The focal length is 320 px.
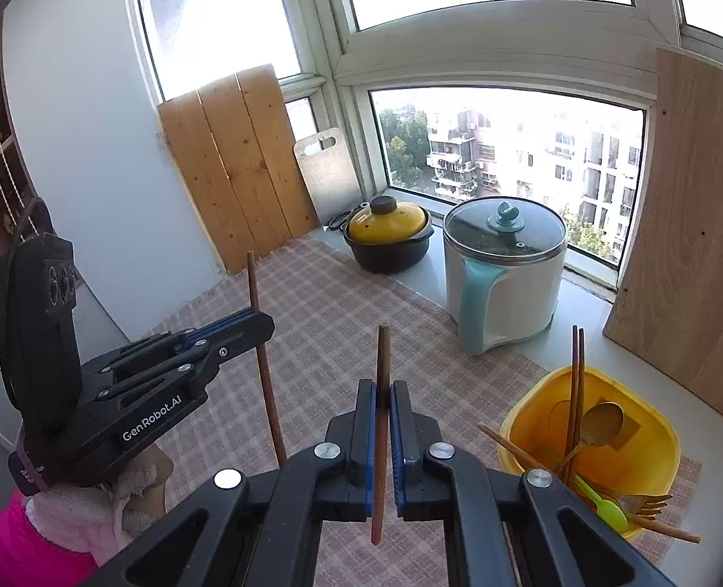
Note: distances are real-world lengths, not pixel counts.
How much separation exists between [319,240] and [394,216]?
0.839 feet

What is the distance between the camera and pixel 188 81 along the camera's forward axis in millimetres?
530

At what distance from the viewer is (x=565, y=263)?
489 mm

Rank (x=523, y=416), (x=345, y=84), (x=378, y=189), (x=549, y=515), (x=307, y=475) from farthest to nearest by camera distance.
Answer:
(x=378, y=189) > (x=345, y=84) > (x=523, y=416) > (x=307, y=475) > (x=549, y=515)

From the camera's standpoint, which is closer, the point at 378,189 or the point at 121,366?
the point at 121,366

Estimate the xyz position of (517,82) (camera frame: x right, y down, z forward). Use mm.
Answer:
(238, -335, 375)

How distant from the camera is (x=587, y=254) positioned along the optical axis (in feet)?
1.56

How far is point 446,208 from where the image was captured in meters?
0.71

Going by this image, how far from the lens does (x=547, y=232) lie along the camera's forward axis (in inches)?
13.56

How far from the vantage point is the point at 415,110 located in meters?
0.64

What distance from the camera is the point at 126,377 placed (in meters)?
0.15

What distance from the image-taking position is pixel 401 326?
485 mm

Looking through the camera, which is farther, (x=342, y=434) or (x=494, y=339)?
(x=494, y=339)

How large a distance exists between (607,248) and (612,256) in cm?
1.8

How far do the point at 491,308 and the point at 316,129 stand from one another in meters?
0.68

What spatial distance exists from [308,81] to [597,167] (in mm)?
661

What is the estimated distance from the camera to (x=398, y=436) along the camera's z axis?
87 mm

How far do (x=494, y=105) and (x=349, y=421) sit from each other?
1.956 ft

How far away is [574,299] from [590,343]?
9.8 centimetres

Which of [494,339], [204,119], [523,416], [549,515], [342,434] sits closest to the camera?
[549,515]

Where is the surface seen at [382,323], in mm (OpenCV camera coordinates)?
(33, 47, 500)

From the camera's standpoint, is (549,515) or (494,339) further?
(494,339)

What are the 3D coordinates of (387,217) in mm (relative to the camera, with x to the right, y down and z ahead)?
(45, -137, 562)
